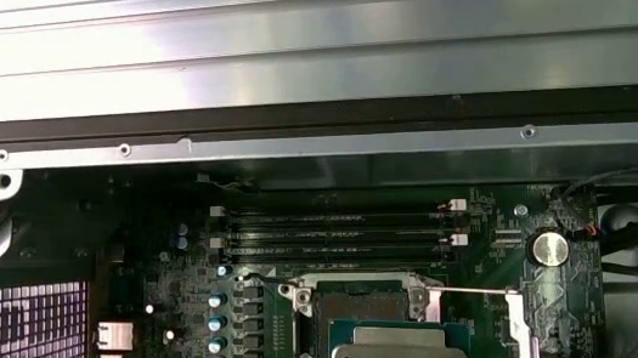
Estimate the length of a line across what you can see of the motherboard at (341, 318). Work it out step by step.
True span: about 30.4 cm
Edge pixels: (106, 313), (605, 325)
Apparent span = sqrt((605 - 106)^2 + (325 - 313)^2) = 499 px
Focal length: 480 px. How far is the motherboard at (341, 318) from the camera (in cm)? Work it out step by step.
Distance = focal length * true span / apparent span = 480 * 30.4 / 499 = 29.2 cm
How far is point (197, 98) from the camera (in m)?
0.349
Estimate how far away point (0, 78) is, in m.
0.381
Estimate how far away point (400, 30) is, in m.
0.329
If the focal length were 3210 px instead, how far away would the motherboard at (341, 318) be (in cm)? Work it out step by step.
Distance = focal length * true span / apparent span = 3210 * 30.4 / 499 = 195.6 cm
